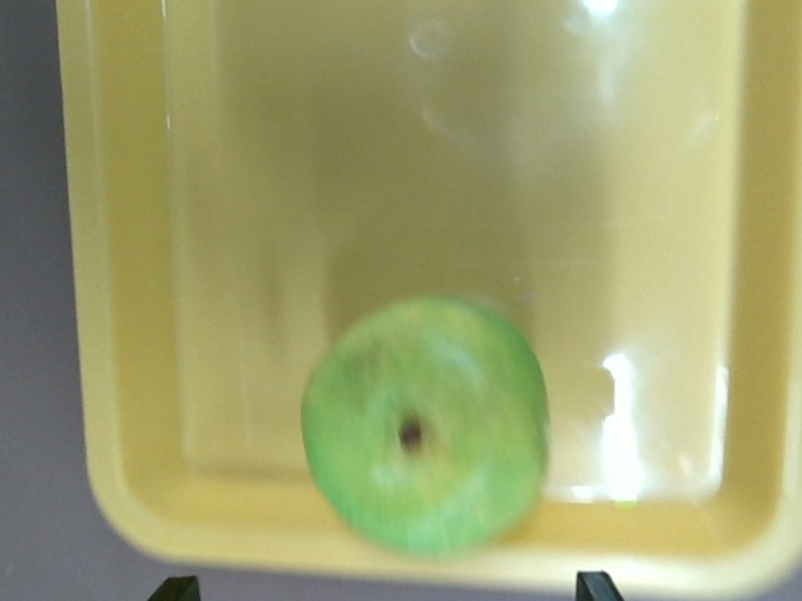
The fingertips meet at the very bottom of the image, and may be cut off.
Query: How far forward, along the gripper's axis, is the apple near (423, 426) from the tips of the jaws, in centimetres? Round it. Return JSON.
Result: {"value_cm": 2}
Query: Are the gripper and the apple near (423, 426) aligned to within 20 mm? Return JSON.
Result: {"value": false}
